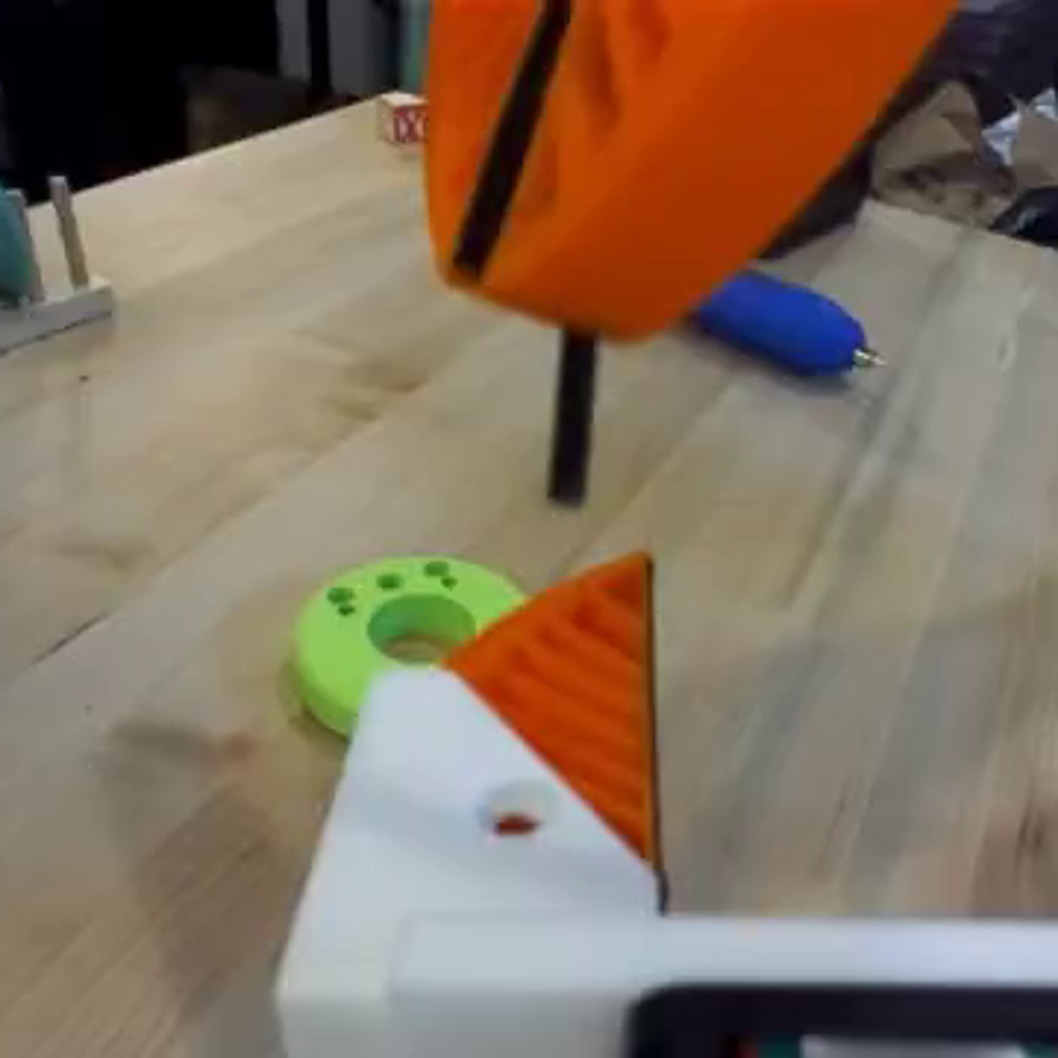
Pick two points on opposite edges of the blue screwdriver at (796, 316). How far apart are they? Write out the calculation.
Actual span: about 4.5 cm
Opposite edges: (776, 362), (809, 290)
Span in the image = sqrt((809 - 776)^2 + (362 - 290)^2) = 79 px
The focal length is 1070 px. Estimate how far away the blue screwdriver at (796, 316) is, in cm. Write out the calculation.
Distance = focal length * actual span / span in the image = 1070 * 4.5 / 79 = 60.9 cm
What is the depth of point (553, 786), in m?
0.17
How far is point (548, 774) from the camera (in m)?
0.17
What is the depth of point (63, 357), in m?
0.54
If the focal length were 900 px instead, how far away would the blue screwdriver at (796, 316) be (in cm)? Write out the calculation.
Distance = focal length * actual span / span in the image = 900 * 4.5 / 79 = 51.3 cm
